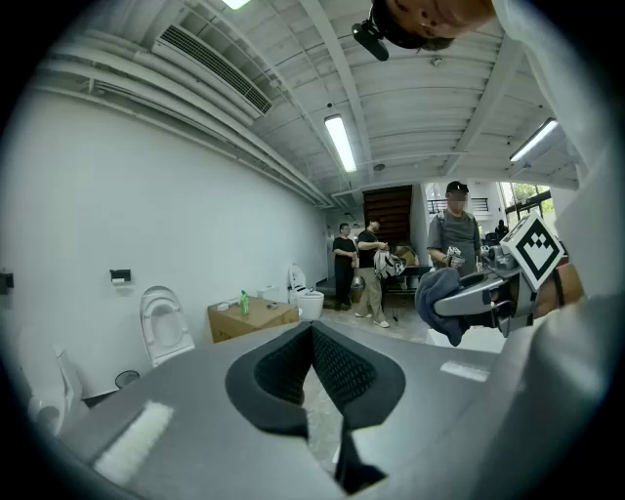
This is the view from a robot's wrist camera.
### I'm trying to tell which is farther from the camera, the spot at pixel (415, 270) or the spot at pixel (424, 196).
the spot at pixel (424, 196)

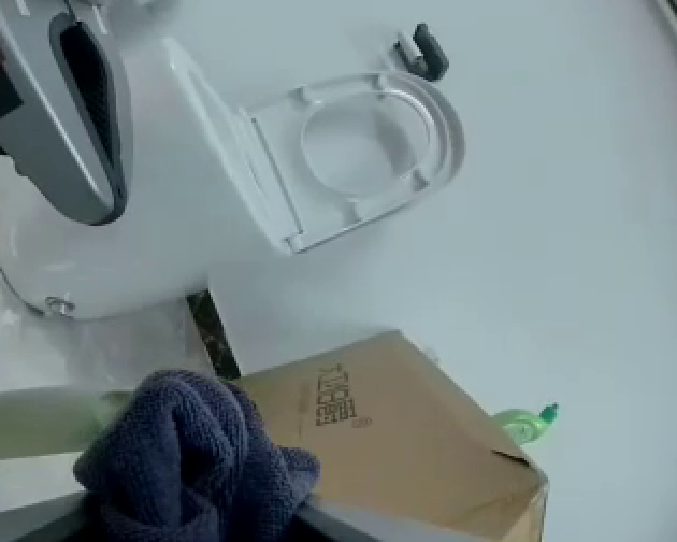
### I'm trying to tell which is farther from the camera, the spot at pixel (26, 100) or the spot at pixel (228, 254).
the spot at pixel (228, 254)

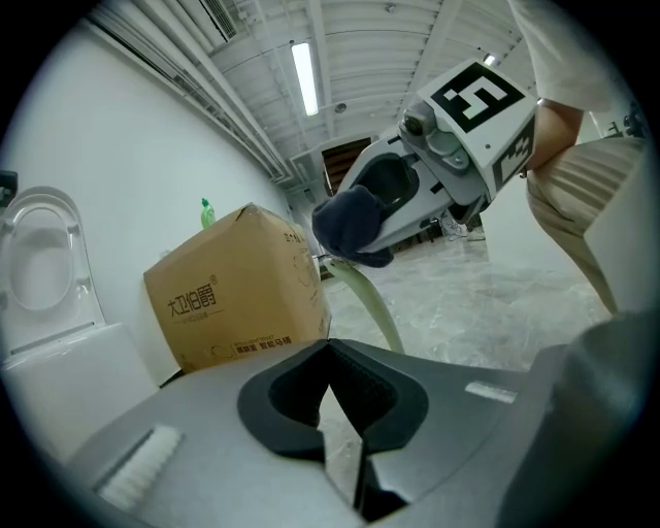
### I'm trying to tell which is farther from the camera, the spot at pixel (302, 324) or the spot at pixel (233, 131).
the spot at pixel (233, 131)

